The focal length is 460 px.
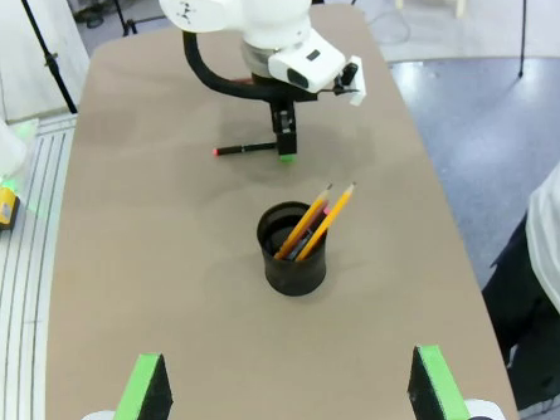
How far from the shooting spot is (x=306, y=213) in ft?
1.814

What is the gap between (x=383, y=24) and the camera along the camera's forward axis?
2.492 m

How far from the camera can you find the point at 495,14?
2566 millimetres

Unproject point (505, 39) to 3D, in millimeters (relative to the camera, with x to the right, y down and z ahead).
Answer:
(1358, -1047, 2402)

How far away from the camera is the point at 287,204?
0.552 m

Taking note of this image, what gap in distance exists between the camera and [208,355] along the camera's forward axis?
548 mm

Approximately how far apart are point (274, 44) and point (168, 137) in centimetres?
31.0

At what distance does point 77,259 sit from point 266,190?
1.003 feet

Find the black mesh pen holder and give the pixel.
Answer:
(293, 250)

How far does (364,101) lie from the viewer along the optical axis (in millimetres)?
782

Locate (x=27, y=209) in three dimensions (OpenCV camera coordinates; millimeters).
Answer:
(-541, -6, 874)

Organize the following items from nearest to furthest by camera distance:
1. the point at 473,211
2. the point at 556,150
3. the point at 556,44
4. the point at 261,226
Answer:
1. the point at 261,226
2. the point at 473,211
3. the point at 556,150
4. the point at 556,44

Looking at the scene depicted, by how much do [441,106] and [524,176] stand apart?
53.3 cm

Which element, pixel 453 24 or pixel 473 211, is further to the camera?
pixel 453 24

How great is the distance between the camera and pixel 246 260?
62.1 cm

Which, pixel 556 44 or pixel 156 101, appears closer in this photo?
pixel 156 101

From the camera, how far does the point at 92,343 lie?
56.3 centimetres

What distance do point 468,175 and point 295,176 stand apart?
1.401 m
